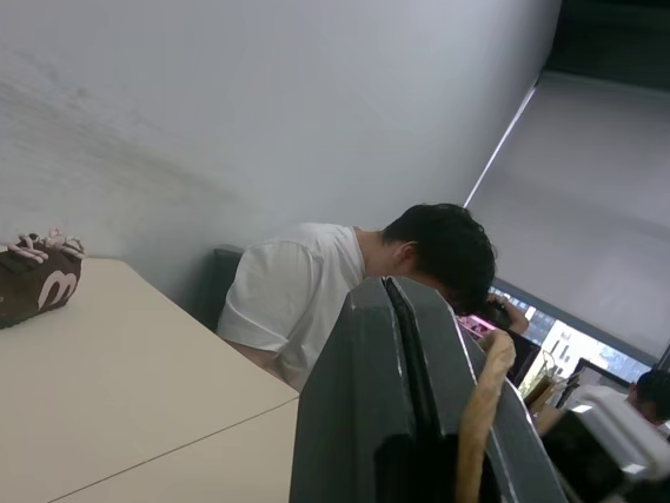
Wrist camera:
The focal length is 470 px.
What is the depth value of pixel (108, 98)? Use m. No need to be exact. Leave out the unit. 0.70
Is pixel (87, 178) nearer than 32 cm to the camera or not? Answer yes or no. no
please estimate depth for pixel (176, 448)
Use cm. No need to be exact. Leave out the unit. 42
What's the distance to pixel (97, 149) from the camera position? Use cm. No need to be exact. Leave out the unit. 70
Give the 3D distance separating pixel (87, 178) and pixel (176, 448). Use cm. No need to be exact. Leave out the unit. 48
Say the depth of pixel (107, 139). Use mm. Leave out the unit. 708
